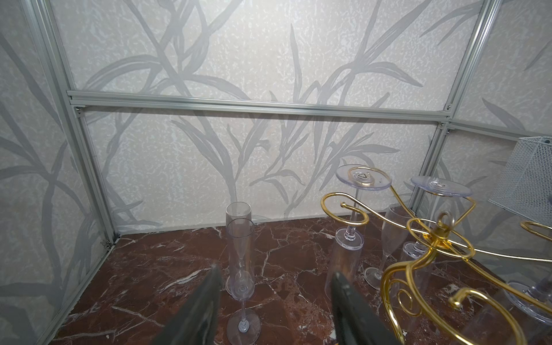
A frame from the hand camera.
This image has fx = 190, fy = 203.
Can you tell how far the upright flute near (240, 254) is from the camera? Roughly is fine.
Roughly 13in.

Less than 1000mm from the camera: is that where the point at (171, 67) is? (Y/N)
Y.

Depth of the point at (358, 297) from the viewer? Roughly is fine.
Roughly 3in.

